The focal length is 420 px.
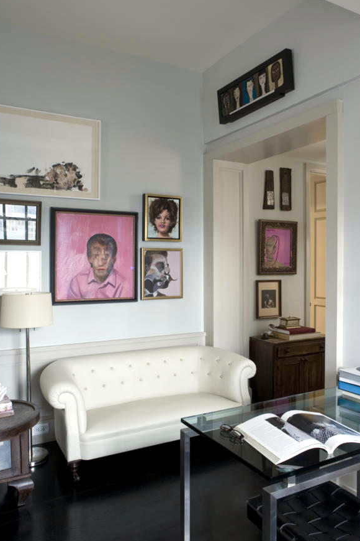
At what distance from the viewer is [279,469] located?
1.67m

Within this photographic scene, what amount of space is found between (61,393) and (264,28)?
138 inches

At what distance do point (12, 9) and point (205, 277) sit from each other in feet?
9.92

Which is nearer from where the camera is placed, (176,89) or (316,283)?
(176,89)

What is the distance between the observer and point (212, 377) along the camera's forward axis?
4.09 meters

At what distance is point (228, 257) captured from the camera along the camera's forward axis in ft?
15.1

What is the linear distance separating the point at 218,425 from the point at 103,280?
221 cm

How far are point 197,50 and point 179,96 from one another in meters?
0.51

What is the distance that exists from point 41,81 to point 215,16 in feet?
5.35

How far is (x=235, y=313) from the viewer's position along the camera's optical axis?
4.68 m

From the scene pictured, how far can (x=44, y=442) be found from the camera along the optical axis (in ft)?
12.4

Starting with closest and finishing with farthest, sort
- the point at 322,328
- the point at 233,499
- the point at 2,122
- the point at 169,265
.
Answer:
1. the point at 233,499
2. the point at 2,122
3. the point at 169,265
4. the point at 322,328

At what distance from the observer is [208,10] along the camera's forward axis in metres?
3.42

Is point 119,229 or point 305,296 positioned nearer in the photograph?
point 119,229

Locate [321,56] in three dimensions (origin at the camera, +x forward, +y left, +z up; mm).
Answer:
(3120, -1063, 1605)

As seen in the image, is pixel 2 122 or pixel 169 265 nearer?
pixel 2 122

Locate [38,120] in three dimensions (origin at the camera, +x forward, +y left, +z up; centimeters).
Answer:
(372, 127, 135)

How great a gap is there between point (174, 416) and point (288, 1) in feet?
11.3

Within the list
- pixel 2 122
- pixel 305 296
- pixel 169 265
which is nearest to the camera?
pixel 2 122

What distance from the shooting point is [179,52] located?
413cm

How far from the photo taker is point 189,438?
222cm

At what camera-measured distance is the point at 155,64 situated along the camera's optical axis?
4311 mm

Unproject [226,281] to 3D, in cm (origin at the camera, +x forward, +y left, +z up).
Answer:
(460, -52, -12)
